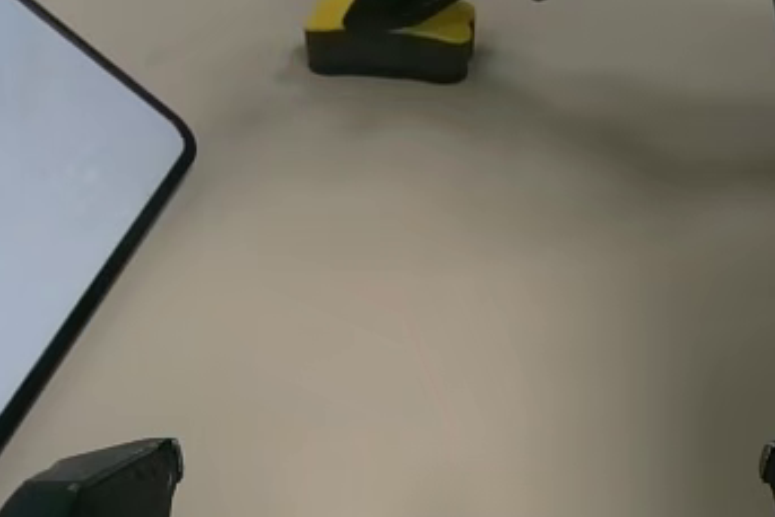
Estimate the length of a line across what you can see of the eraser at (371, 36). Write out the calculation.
Real size ~ 6.7 cm
Endpoints: (305, 32), (472, 42)
Size in pixels = sqrt((472 - 305)**2 + (42 - 32)**2) = 167 px
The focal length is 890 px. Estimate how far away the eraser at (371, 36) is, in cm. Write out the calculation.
Depth = focal length * real size / size in pixels = 890 * 6.7 / 167 = 35.7 cm
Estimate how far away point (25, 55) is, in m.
0.291
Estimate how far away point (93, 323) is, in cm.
26.1
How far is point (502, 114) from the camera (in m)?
0.335
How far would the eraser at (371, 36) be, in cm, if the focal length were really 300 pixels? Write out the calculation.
Depth = focal length * real size / size in pixels = 300 * 6.7 / 167 = 12.0 cm
